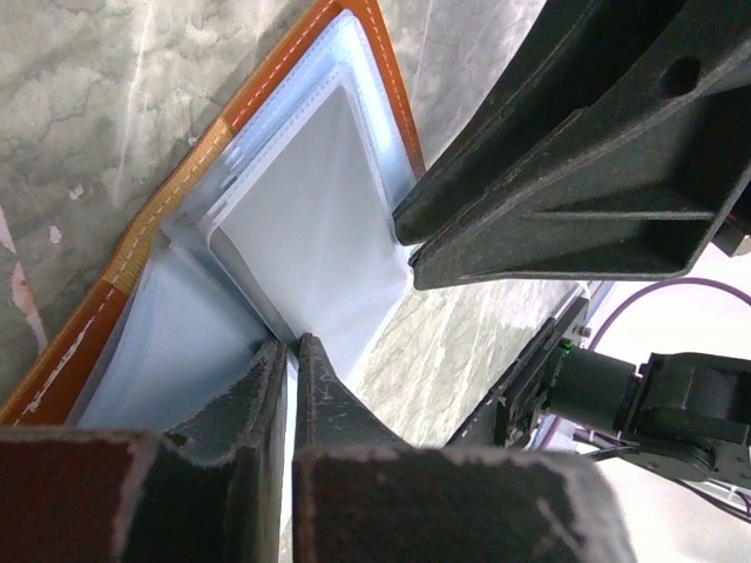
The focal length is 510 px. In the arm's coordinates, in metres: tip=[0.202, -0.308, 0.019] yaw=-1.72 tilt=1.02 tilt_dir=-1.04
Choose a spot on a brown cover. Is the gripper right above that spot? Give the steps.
Brown cover: at (42, 398)
Where the gripper would land: (275, 336)
Gap right in the picture ≈ -0.068 m
Gap up in the picture ≈ 0.011 m (as if seen from straight overhead; perspective puts the point's pixel below the landing spot)
Picture right, in the arm's axes = (cos(yaw), sin(yaw)) = (cos(-1.72), sin(-1.72)) = (-0.149, -0.989)
Picture up, in the arm's axes = (-sin(yaw), cos(yaw)) = (0.989, -0.149)
Move = gap right × picture right + gap up × picture up = -0.068 × (-0.149, -0.989) + 0.011 × (0.989, -0.149) = (0.021, 0.066) m
Target = tip + move = (0.202, -0.308) + (0.021, 0.066) = (0.223, -0.242) m
Distance to move = √(0.021² + 0.066²) = 0.069 m
Lined up (within 0.02 m)? 0.069 ≥ 0.02, so no
